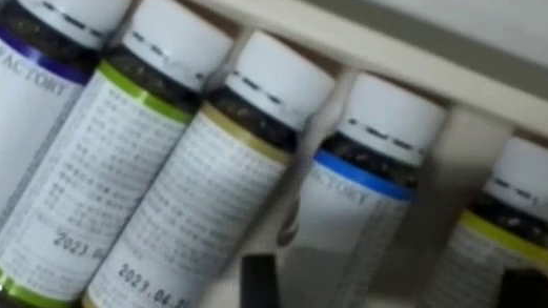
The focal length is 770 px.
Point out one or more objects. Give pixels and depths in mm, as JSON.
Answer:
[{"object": "bottles", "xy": [93, 173], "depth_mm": 167}]

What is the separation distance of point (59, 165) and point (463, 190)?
93 mm

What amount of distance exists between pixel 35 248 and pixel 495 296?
10.2cm

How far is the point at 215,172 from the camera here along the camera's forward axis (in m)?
0.17

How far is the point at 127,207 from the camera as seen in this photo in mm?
173

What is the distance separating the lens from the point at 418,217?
186 millimetres

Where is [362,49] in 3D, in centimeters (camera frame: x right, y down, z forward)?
(1.8, -2.1, 15.9)

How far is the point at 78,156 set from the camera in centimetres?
16.7

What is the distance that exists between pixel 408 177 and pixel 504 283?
0.03 meters

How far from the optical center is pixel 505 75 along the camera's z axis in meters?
0.18

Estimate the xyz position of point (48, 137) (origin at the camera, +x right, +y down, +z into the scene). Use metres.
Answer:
(-0.050, -0.004, 0.171)

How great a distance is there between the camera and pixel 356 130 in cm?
16.6

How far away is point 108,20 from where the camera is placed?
16.8 cm

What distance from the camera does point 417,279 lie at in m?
0.19

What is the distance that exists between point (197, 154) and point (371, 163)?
38mm

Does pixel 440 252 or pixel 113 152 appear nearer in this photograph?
pixel 113 152
